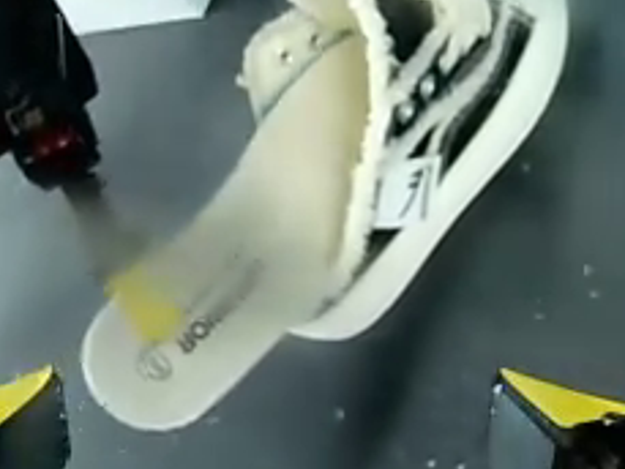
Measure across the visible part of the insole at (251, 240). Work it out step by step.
Physical span ≈ 6.8 cm
Opposite edges: (210, 205), (324, 302)
Span in pixels = sqrt((324 - 210)^2 + (302 - 205)^2) = 150 px
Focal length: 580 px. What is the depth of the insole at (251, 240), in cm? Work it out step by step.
Distance from the camera = focal length * physical span / span in pixels = 580 * 6.8 / 150 = 26.3 cm
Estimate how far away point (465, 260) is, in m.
0.287
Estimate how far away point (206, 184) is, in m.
0.399
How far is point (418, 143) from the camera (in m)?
0.258
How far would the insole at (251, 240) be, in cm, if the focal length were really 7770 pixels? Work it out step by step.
Distance from the camera = focal length * physical span / span in pixels = 7770 * 6.8 / 150 = 352.2 cm
